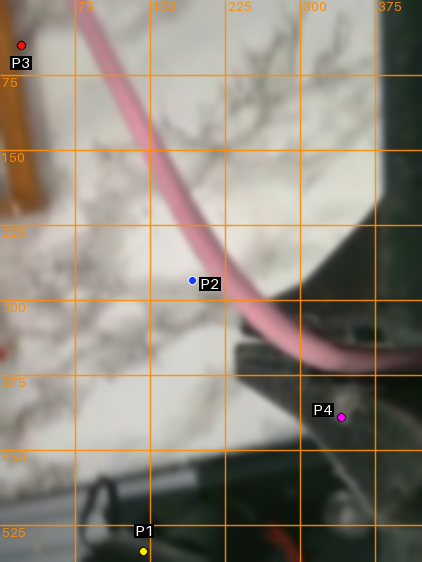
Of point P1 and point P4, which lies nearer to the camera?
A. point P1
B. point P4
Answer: B. point P4
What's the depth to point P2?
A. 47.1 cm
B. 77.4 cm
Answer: A. 47.1 cm
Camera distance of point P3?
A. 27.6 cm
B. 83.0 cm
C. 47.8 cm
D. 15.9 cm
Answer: C. 47.8 cm
